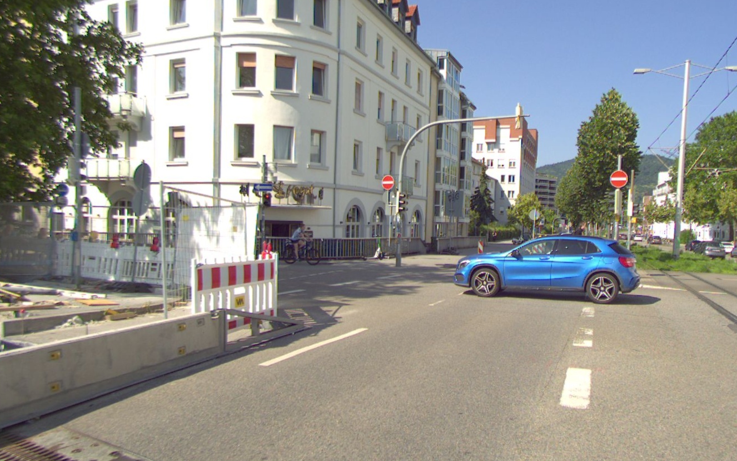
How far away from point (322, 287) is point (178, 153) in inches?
757

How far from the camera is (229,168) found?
92.6ft

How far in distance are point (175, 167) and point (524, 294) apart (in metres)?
22.1

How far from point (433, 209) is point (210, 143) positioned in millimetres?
23173

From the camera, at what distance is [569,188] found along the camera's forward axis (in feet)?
206

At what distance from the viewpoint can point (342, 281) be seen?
16.4 metres

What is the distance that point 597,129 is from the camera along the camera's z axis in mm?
32531

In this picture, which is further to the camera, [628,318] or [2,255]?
[2,255]

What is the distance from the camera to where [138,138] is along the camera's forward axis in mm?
31074

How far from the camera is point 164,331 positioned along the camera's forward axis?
5.75 metres

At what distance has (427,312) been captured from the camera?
33.3 ft

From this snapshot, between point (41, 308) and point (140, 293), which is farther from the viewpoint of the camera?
point (140, 293)

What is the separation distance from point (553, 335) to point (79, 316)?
728cm

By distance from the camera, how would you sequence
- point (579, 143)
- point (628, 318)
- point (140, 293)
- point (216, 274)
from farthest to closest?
point (579, 143) > point (140, 293) > point (628, 318) > point (216, 274)

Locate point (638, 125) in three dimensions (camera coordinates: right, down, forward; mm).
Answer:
(16344, -6072, 32698)

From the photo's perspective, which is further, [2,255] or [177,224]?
[2,255]

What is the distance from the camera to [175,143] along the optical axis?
3042cm

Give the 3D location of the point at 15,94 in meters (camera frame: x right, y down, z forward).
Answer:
(-9.13, -3.38, 14.88)

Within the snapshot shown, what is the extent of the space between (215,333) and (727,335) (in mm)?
7251

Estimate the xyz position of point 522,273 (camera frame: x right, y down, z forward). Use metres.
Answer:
(3.66, 0.98, 12.88)

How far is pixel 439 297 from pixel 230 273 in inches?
243

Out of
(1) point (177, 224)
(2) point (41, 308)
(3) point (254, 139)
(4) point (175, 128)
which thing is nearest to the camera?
(2) point (41, 308)

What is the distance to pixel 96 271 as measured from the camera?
46.7 ft
